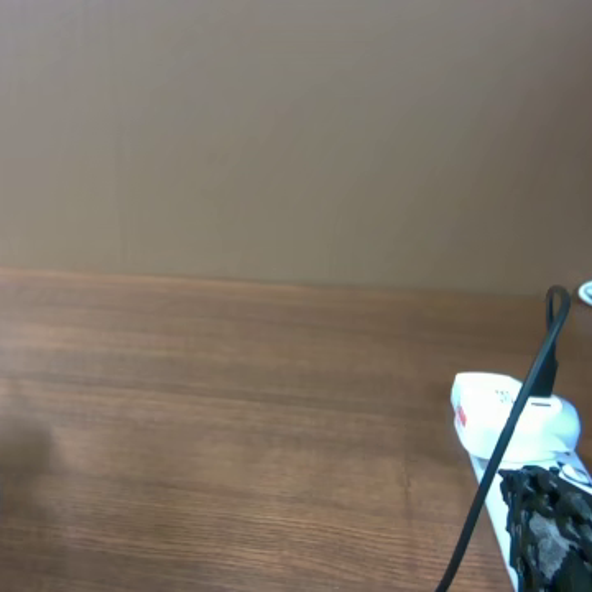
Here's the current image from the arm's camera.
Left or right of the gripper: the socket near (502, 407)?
right

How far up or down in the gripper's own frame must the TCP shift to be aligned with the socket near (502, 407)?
down: 5.2 inches

